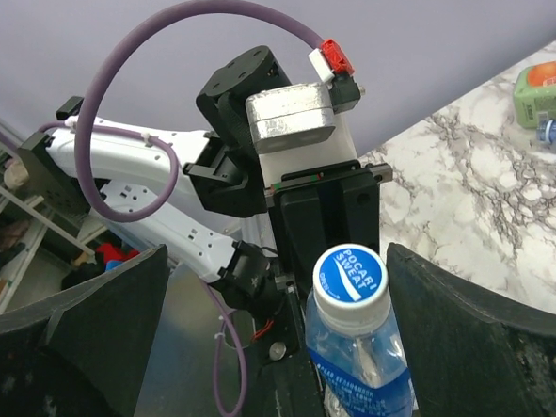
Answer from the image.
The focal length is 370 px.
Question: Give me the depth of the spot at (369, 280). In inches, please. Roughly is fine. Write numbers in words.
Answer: Six inches.

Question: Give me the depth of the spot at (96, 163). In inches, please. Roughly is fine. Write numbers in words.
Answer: Sixteen inches.

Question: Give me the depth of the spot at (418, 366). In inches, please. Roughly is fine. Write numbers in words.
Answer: Four inches.

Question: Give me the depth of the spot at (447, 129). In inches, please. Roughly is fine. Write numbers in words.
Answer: Twenty-seven inches.

